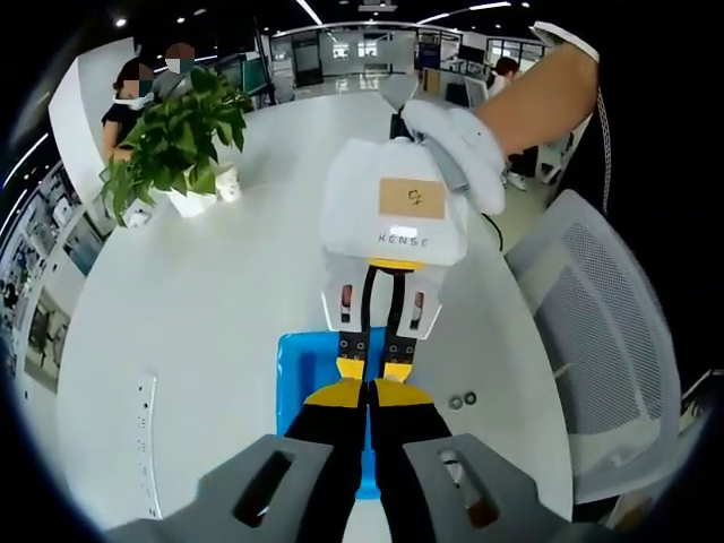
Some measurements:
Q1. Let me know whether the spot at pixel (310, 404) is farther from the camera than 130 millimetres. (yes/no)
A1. No

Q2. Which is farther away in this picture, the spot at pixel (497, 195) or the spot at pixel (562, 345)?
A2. Farther: the spot at pixel (562, 345)

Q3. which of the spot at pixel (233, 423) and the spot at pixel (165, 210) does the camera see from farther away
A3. The spot at pixel (165, 210) is farther.

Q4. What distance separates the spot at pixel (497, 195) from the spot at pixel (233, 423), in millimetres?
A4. About 324 millimetres apart.

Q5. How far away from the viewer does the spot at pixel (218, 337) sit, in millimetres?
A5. 279 millimetres or so.

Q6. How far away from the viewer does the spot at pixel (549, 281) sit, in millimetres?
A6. 290 millimetres.

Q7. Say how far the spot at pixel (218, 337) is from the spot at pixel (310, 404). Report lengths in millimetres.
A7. 276 millimetres

